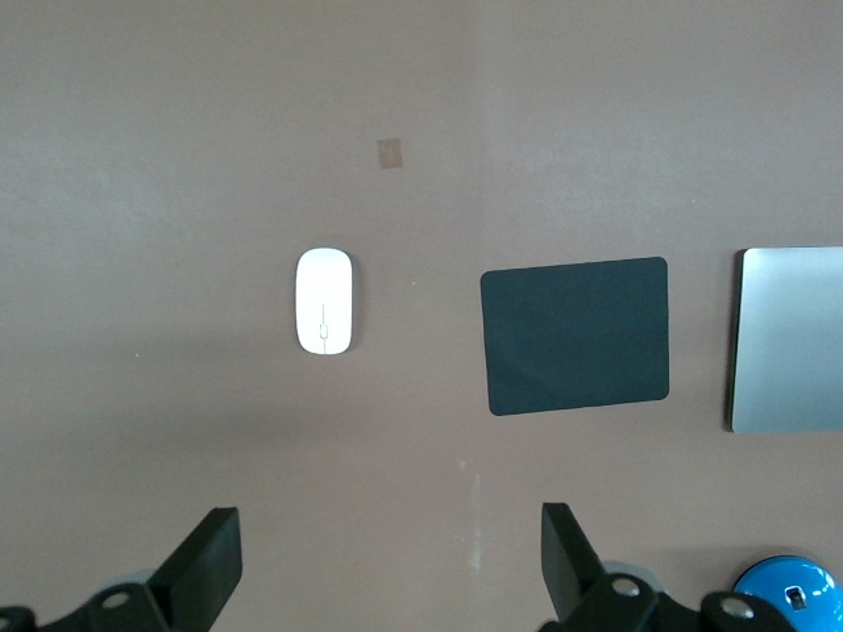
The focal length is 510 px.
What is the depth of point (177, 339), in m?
0.547
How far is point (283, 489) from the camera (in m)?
0.580
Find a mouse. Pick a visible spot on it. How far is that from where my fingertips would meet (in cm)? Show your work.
Where the fingertips would meet: pixel (393, 514), depth ≈ 16.4 cm
Mouse: pixel (323, 270), depth ≈ 53.6 cm
Ahead = object depth − fingertip depth = 53.6 − 16.4 = 37.2 cm
Right of the fingertips ≈ -9.7 cm
Down from the fingertips ≈ -11.6 cm
Total distance = √(ahead² + right² + down²) = √(37.2² + (-9.7)² + (-11.6)²) = 40.2 cm
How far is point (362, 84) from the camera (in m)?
0.513
